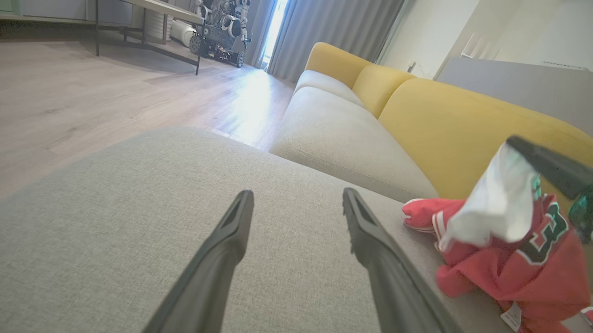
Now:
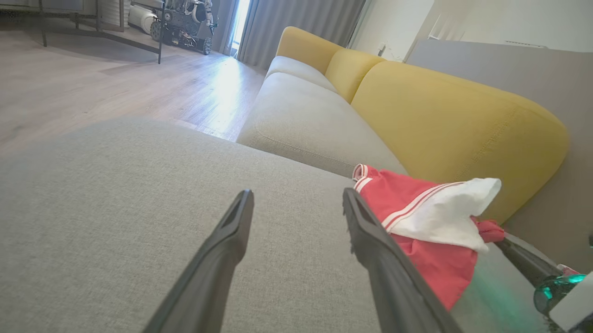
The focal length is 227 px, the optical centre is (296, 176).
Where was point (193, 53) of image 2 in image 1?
[227, 66]
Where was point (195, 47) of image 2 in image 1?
[229, 60]
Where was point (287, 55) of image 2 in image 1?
[316, 69]
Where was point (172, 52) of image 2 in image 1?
[208, 65]
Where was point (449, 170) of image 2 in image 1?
hidden
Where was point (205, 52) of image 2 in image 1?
[238, 64]
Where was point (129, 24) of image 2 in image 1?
[170, 37]
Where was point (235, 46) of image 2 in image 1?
[266, 60]
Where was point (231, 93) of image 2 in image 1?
[261, 105]
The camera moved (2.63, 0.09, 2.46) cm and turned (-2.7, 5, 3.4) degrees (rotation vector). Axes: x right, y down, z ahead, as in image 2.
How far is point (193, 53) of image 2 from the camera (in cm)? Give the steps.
Match in image 1: (227, 66)
Lens distortion: small
With the camera's turn undone = (227, 66) rotated by (2.7, -5, -3.4) degrees = (195, 54)
Disparity in x = 195 - 193 = 2 px, too small to triangulate
Depth by eye: about 265.1 cm
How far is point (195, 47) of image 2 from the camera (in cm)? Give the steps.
Match in image 1: (229, 60)
Lens distortion: small
With the camera's turn undone = (229, 60) rotated by (2.7, -5, -3.4) degrees = (197, 47)
Disparity in x = 197 - 195 = 2 px, too small to triangulate
Depth by eye: about 278.3 cm
